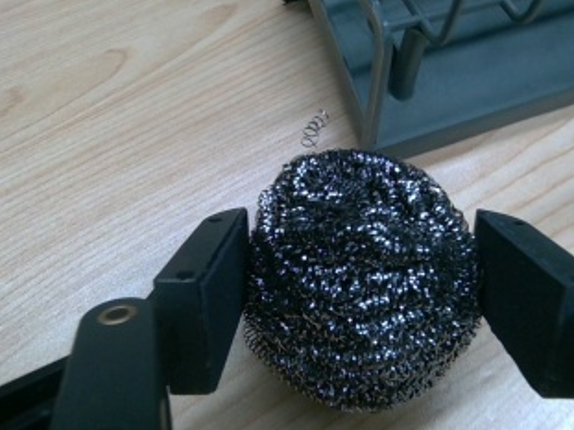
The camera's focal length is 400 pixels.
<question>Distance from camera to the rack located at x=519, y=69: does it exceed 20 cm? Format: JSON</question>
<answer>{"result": false}</answer>
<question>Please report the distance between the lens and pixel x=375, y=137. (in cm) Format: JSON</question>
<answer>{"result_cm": 12.9}</answer>
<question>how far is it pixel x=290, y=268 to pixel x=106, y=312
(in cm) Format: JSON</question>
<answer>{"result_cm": 3.2}</answer>
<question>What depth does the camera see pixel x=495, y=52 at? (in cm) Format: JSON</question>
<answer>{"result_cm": 13.7}</answer>
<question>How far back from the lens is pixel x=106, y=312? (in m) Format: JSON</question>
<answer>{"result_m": 0.068}</answer>
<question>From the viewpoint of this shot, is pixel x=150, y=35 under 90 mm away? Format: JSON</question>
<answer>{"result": false}</answer>
